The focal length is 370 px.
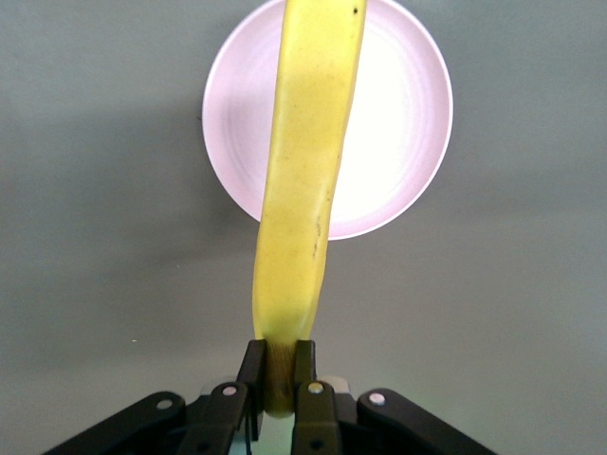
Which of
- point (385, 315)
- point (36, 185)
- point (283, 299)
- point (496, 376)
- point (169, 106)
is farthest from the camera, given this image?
point (496, 376)

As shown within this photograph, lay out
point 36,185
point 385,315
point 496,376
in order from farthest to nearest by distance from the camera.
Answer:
point 496,376
point 385,315
point 36,185

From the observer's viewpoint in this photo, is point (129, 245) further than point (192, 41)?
Yes

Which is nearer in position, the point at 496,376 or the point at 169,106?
the point at 169,106

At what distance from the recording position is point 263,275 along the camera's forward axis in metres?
0.152

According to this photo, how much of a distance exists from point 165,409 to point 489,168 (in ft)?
1.074

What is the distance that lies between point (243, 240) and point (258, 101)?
133 millimetres

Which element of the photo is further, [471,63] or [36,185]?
[36,185]

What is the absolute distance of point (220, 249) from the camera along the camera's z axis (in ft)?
1.197

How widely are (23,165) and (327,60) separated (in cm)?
31.9

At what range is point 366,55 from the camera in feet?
0.930

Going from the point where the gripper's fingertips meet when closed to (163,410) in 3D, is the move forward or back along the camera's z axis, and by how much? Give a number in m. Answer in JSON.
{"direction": "back", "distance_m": 0.058}

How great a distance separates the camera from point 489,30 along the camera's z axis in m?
0.285

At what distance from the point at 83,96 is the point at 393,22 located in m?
0.252

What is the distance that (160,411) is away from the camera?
4.15 inches

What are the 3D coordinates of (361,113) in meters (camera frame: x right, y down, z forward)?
(0.046, -0.096, 0.303)

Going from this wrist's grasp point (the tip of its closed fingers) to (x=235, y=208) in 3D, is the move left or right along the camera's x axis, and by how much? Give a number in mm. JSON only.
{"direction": "left", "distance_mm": 55}

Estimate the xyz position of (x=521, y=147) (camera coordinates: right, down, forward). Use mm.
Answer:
(193, -73, 326)

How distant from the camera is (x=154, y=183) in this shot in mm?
333

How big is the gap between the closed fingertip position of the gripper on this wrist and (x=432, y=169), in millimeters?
218

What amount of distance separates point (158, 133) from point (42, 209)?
0.140 m

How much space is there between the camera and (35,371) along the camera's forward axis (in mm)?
430

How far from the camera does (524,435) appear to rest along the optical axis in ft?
1.657

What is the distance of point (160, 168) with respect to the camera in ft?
1.074

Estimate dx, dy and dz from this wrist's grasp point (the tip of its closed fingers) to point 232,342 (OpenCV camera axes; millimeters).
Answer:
(-73, 70, 255)

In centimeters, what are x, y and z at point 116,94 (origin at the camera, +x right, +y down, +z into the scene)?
(-15.6, -11.1, 29.9)

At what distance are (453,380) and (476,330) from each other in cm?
8.2
